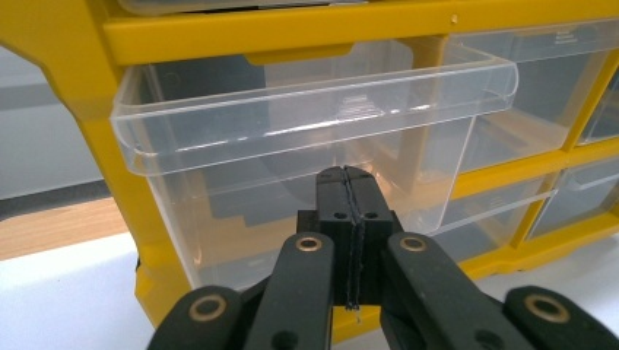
> Depth reading at pixel (444,21)? Answer in a sentence.
The camera is 0.122m from pixel (444,21).
> Given pixel (95,80) and pixel (267,292), return the one closer to the camera. Tell me briefly.
Should be pixel (267,292).
> how far is it pixel (267,292) to pixel (62,95)
Tell me briefly.
Best guess: 0.081m.
